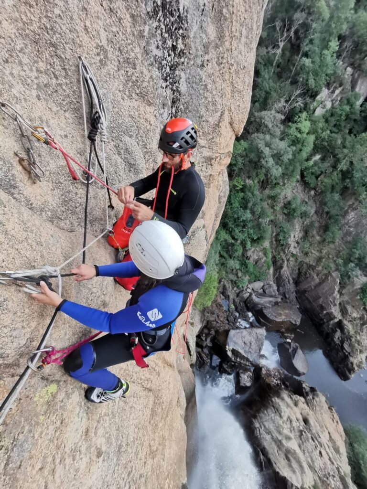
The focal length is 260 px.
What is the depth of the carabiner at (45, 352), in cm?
168.7
